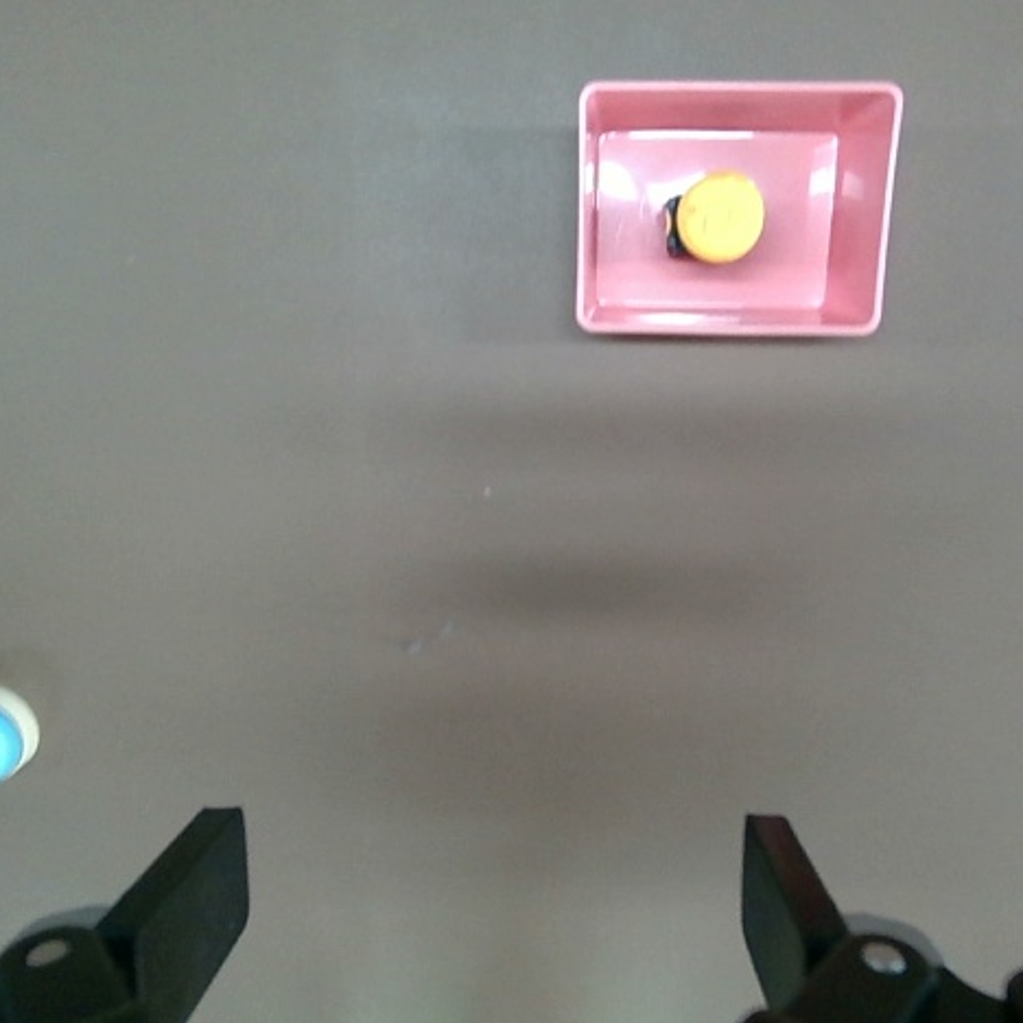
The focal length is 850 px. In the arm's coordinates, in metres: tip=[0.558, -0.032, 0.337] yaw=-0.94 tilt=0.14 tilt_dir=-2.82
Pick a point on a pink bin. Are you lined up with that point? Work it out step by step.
Pink bin: pixel (818, 143)
Going straight down, the gripper lands at: (558, 483)
Error right in the image ≈ 0.141 m
Error up in the image ≈ 0.184 m
Image right, in the arm's axes = (cos(yaw), sin(yaw)) = (cos(-0.94), sin(-0.94)) = (0.590, -0.808)
Image up, in the arm's axes = (-sin(yaw), cos(yaw)) = (0.808, 0.590)
Move = error right × image right + error up × image up = 0.141 × (0.590, -0.808) + 0.184 × (0.808, 0.590) = (0.232, -0.005) m
Goal = tip + move = (0.558, -0.032) + (0.232, -0.005) = (0.790, -0.037) m
Distance to move = √(0.232² + (-0.005)²) = 0.232 m
Lined up (within 0.02 m)? 0.232 ≥ 0.02, so no
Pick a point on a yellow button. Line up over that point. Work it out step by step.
Yellow button: pixel (720, 217)
Going straight down, the gripper lands at: (558, 483)
Error right in the image ≈ 0.078 m
Error up in the image ≈ 0.139 m
Image right, in the arm's axes = (cos(yaw), sin(yaw)) = (cos(-0.94), sin(-0.94)) = (0.590, -0.808)
Image up, in the arm's axes = (-sin(yaw), cos(yaw)) = (0.808, 0.590)
Move = error right × image right + error up × image up = 0.078 × (0.590, -0.808) + 0.139 × (0.808, 0.590) = (0.158, 0.019) m
Goal = tip + move = (0.558, -0.032) + (0.158, 0.019) = (0.716, -0.013) m
Distance to move = √(0.158² + 0.019²) = 0.159 m
Lined up before moving (within 0.02 m)? 0.159 ≥ 0.02, so no
